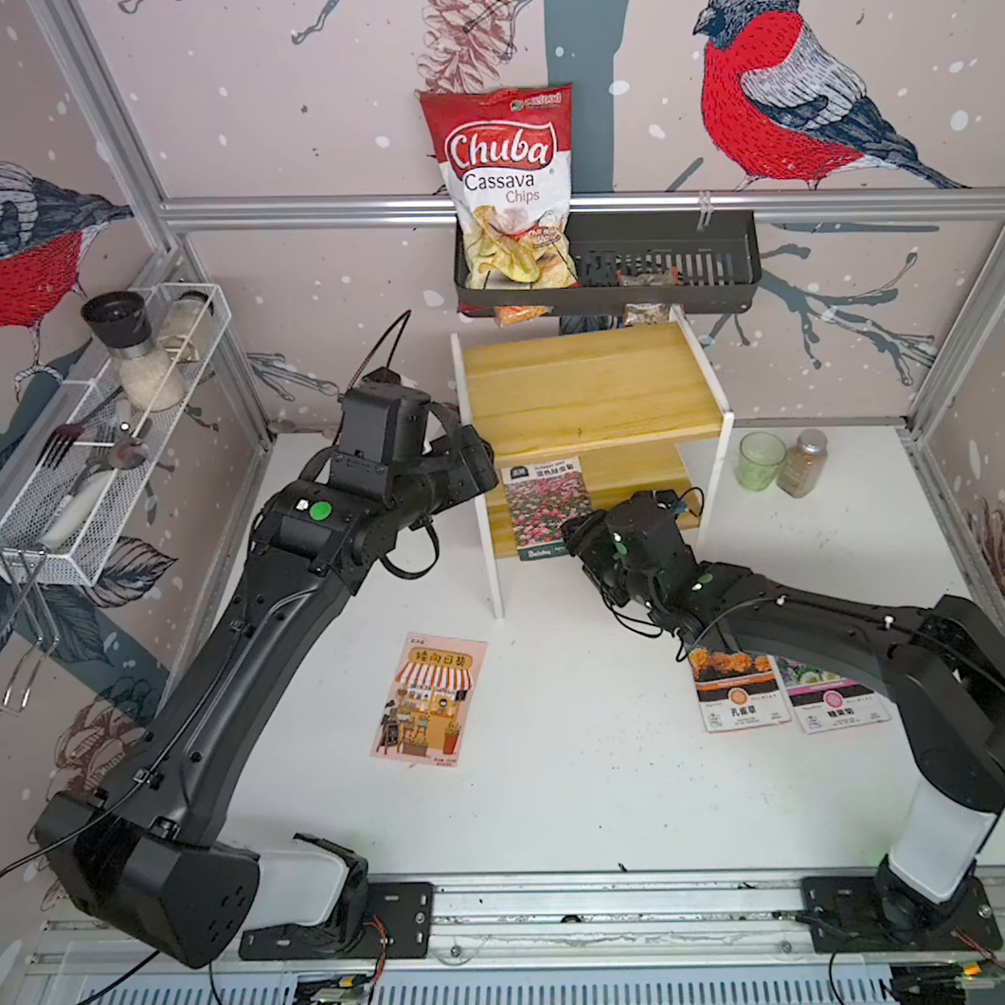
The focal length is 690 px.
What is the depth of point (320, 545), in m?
0.48
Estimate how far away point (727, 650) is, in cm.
65.2
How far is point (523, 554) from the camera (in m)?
0.87
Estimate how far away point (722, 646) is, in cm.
65.3
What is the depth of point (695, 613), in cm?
66.1
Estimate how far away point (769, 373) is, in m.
1.23
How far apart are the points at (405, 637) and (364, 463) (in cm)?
50.3
